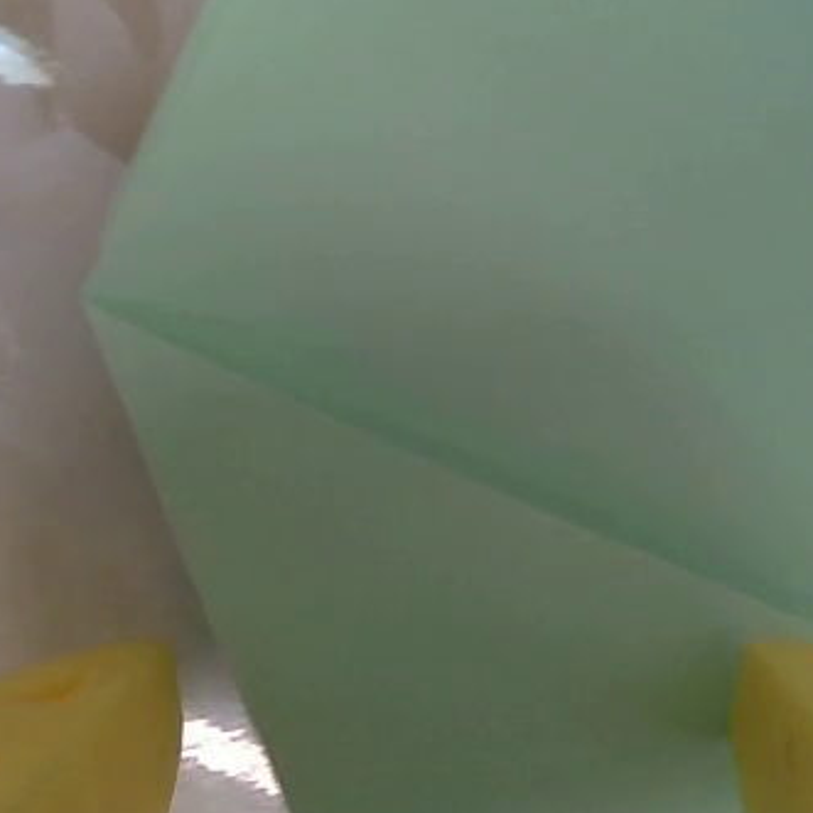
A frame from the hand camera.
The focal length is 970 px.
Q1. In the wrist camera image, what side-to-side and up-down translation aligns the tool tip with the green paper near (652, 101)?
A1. 19 millimetres to the right, 50 millimetres up

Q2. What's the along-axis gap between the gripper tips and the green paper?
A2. 28 millimetres

